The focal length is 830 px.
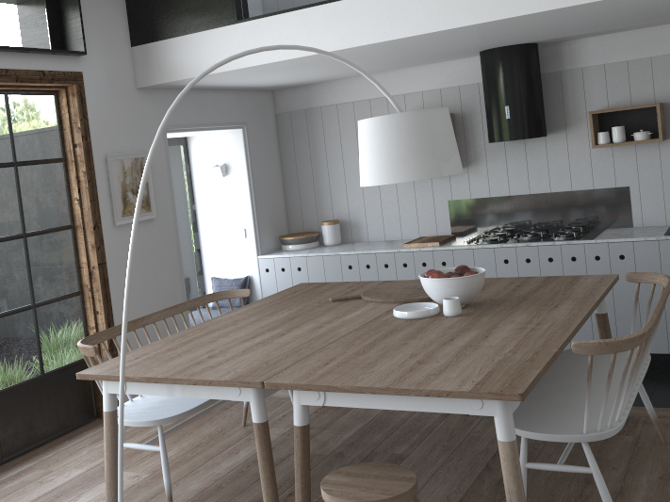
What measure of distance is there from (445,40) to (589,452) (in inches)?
114

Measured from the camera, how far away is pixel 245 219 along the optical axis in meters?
6.99

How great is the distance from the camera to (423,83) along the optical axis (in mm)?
6727

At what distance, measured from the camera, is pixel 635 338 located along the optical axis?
2.99 m

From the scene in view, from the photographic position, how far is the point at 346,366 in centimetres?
317

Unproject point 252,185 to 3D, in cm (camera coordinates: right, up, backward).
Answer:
(-70, 55, -694)

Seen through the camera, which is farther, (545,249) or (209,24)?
(545,249)

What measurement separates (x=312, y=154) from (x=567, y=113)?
215 cm

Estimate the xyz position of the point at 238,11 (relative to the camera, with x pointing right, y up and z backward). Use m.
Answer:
(-0.62, 1.53, -5.22)

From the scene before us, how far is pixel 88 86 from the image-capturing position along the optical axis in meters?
5.21

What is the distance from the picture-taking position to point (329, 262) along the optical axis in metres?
6.70

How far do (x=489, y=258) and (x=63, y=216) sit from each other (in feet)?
9.84

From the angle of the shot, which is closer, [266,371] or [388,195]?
[266,371]

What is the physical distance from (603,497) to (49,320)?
11.0ft

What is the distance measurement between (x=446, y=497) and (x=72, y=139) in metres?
3.12

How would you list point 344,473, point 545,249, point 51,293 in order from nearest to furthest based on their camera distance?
point 344,473
point 51,293
point 545,249

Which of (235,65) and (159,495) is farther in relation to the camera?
(235,65)

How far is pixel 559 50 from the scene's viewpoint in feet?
20.5

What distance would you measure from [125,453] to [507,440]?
264 centimetres

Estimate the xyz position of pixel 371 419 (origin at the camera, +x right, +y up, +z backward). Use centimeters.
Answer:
(21, -96, -489)

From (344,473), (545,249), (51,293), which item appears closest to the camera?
(344,473)

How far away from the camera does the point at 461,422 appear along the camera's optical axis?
4.70 m

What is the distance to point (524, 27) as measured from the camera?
16.5ft
